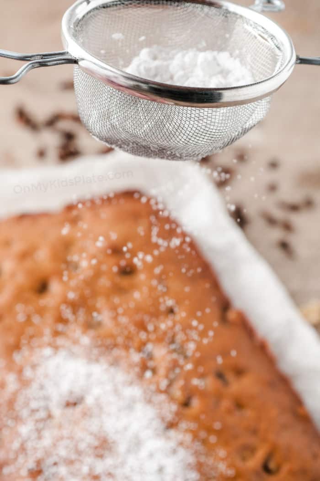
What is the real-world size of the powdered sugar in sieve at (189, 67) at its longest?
41 mm
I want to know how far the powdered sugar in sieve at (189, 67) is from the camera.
268 mm
